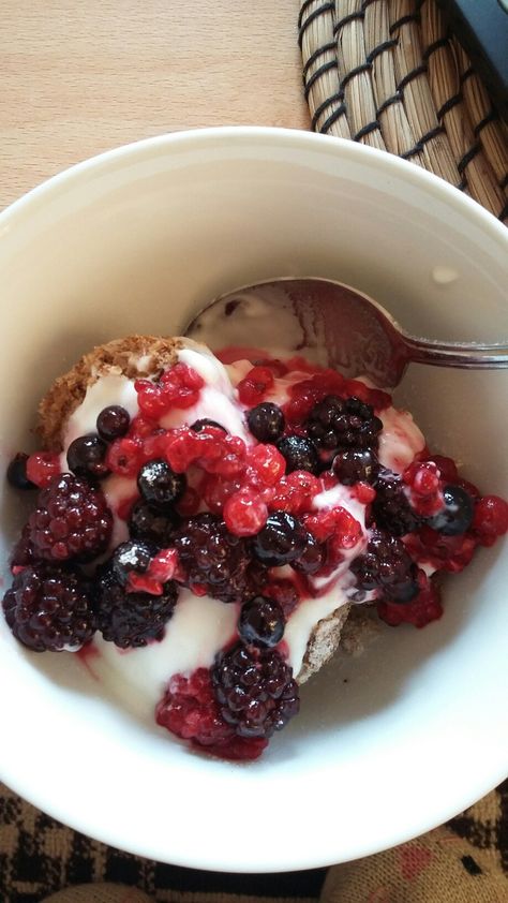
the blueberry @ x=280, y=539 - width (inches): 0.4
the raspberry @ x=203, y=719 actual length (inches): 0.9
the blackberry @ x=255, y=691 est. width (inches): 0.8
the blackberry @ x=255, y=691 z distance from camera (inches): 10.3
